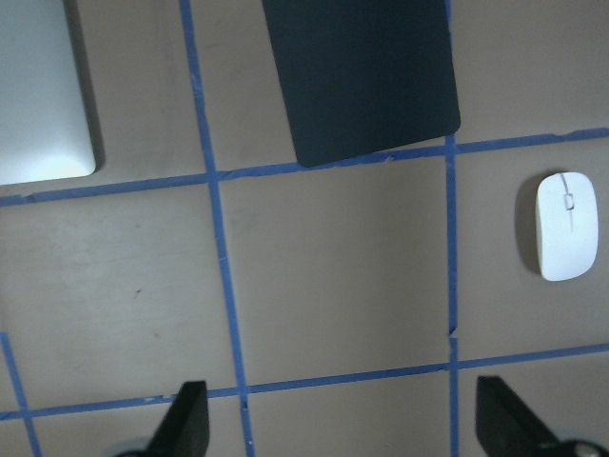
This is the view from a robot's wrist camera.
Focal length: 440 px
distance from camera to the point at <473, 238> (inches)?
18.4 inches
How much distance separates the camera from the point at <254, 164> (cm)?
44.1 centimeters
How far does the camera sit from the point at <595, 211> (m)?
0.440 meters
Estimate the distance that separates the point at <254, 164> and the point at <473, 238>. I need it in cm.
24.1 centimeters
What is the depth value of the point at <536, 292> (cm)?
48.4 centimeters
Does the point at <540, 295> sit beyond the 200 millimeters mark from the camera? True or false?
True
